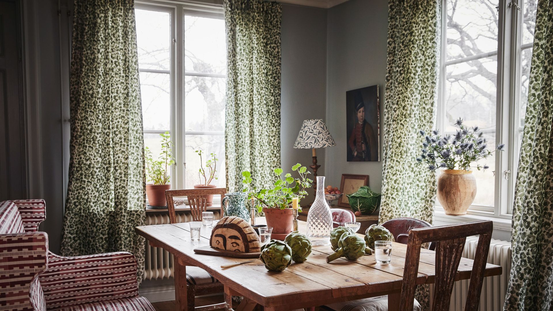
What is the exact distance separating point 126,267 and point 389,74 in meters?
2.50

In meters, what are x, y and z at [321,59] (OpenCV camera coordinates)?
(0.47, -1.00, 4.78)

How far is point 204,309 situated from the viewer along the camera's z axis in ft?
10.0

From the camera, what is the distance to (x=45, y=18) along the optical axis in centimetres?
367

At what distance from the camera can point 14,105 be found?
3.78 meters

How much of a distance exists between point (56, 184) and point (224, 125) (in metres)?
1.54

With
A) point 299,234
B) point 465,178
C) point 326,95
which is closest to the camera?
point 299,234

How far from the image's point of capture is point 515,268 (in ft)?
8.73

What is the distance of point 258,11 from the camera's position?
4.28m

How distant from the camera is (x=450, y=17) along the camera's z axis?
359cm

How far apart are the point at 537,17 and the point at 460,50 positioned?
32.2 inches

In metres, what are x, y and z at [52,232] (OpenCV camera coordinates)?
(-1.82, 0.63, 3.72)

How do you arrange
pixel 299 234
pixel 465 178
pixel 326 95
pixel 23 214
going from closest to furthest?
pixel 299 234
pixel 23 214
pixel 465 178
pixel 326 95

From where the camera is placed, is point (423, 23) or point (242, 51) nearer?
point (423, 23)

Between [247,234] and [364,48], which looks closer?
[247,234]

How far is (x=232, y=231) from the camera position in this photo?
2.13 metres

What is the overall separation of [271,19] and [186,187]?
1.77 m

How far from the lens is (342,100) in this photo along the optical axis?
15.0 ft

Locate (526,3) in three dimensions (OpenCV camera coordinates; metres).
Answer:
(1.65, -1.00, 3.03)

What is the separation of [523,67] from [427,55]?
68cm

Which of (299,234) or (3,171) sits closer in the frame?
(299,234)

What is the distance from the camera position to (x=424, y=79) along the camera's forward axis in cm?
348

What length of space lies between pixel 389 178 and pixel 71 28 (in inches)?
112
